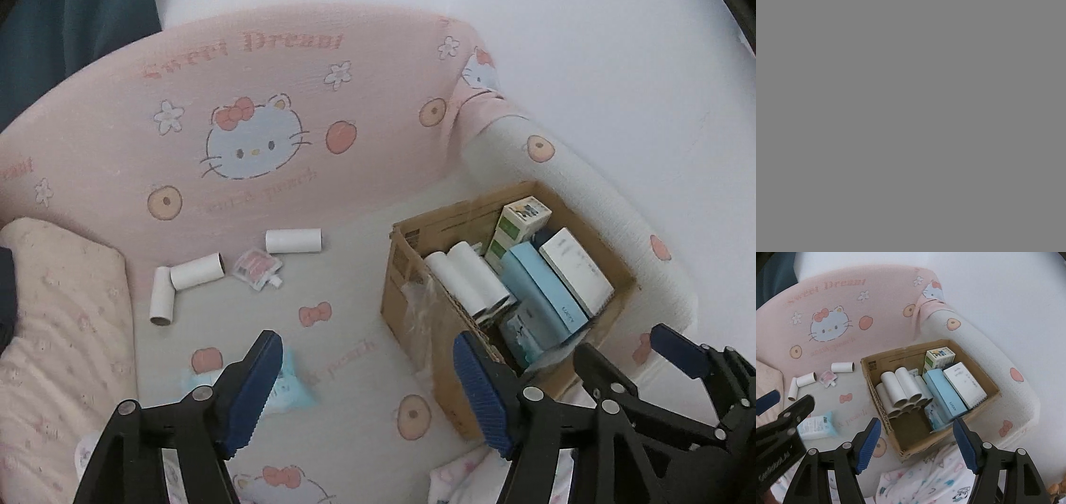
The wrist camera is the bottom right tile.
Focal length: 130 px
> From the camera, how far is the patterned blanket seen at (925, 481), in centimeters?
21.4
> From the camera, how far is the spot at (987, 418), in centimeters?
31.7
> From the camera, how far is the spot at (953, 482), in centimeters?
19.4
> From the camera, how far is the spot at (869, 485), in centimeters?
25.3
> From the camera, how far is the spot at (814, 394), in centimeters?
40.7
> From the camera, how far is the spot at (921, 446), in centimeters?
18.5
